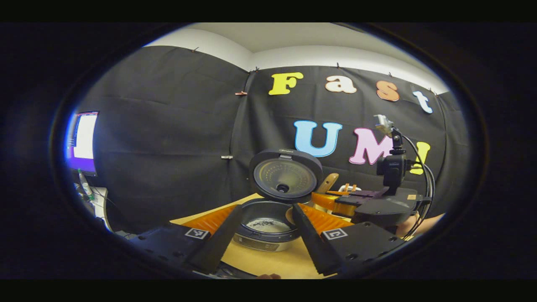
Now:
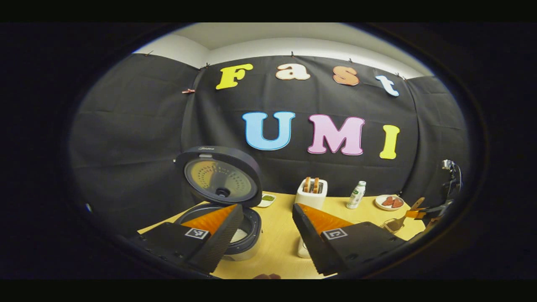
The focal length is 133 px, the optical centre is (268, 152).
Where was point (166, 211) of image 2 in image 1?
[203, 201]
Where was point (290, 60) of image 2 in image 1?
[336, 71]
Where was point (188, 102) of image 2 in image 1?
[240, 104]
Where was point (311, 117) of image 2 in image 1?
[356, 130]
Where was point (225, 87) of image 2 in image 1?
[277, 94]
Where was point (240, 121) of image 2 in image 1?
[291, 127]
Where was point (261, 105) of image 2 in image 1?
[311, 115]
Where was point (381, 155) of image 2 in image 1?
[411, 170]
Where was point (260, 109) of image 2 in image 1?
[311, 118]
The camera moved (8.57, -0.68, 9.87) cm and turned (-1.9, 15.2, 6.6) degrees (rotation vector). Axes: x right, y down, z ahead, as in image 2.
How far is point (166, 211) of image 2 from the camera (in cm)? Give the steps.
Same point in image 1: (203, 201)
Lens distortion: too large to triangulate
Depth: about 83.8 cm
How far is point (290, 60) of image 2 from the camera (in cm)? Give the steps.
Same point in image 1: (336, 71)
Lens distortion: too large to triangulate
Depth: about 76.7 cm
